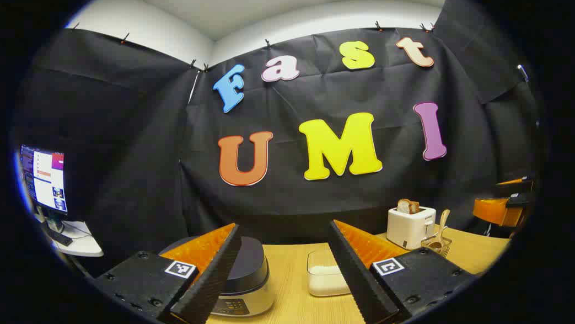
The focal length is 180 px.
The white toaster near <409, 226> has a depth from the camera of forty-two centimetres.
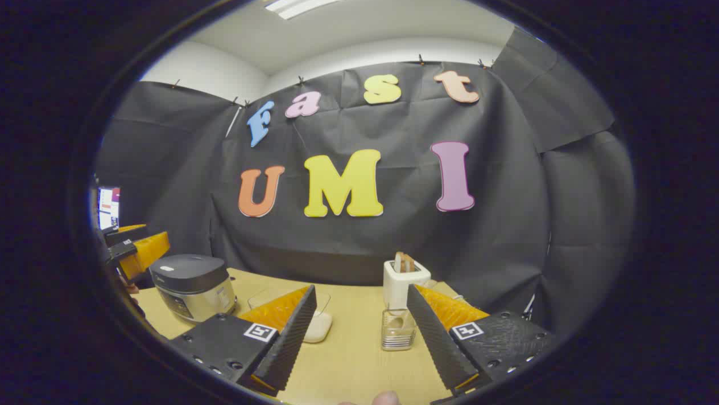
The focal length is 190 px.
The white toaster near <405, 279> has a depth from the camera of forty-six centimetres.
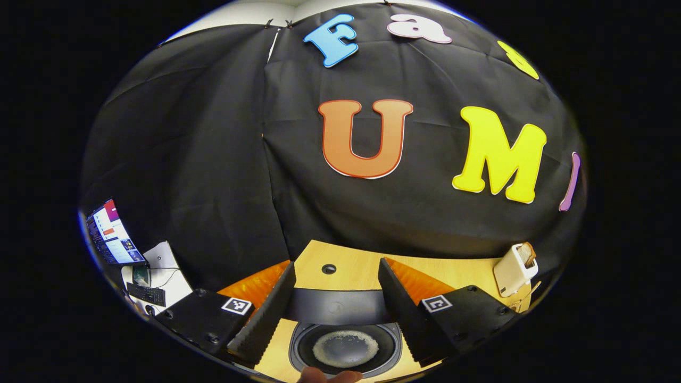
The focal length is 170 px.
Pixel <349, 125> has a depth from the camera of fifty centimetres.
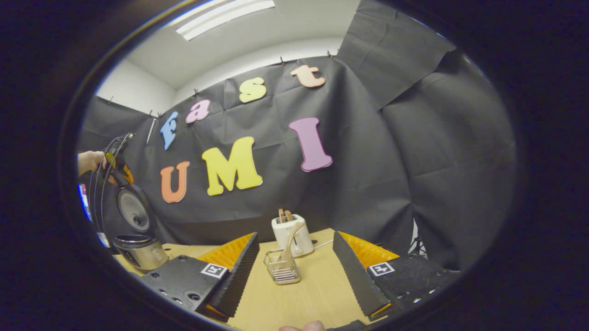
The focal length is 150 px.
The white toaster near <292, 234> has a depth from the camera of thirty-nine centimetres.
